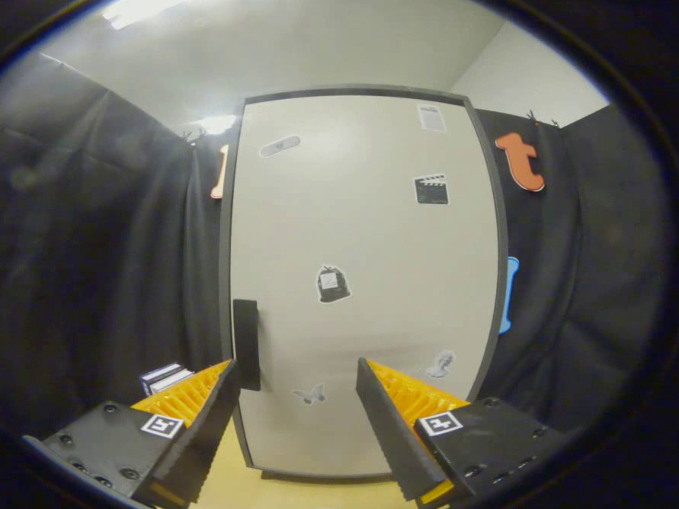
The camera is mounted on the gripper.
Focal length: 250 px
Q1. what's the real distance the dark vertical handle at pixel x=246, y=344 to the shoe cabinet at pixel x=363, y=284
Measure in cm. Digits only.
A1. 16.3

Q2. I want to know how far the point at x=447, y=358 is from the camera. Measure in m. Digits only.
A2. 0.262

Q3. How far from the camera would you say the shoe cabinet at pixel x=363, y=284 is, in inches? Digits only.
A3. 11.0

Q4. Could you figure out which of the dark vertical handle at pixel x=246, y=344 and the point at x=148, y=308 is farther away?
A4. point at x=148, y=308

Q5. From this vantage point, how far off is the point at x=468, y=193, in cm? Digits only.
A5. 27.6

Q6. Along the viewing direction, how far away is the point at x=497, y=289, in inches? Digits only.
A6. 10.4

